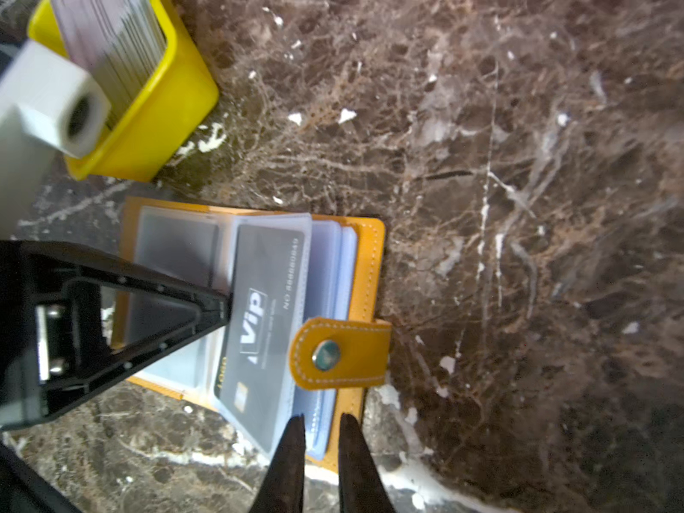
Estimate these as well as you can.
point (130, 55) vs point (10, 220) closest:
Point (10, 220)
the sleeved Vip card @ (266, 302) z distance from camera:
129 mm
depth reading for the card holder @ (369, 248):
127 mm
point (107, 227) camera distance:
199 mm
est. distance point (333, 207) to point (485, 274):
69 mm
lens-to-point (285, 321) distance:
123 mm
